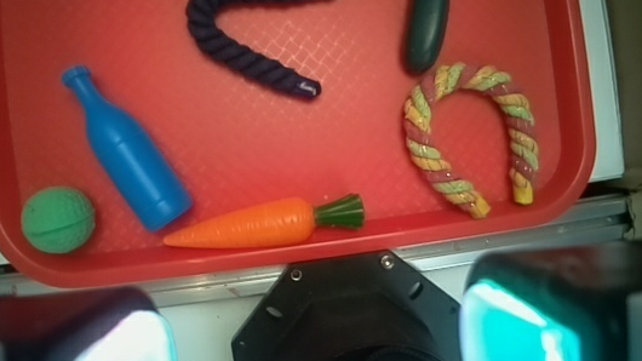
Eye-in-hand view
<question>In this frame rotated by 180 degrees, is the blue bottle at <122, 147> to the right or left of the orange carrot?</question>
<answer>right</answer>
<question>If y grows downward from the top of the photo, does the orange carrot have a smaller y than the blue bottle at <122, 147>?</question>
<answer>no</answer>
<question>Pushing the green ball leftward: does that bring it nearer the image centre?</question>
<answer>no</answer>
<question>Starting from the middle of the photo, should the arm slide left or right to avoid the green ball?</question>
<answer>right</answer>
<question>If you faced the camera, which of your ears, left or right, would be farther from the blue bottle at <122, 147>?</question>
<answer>left</answer>
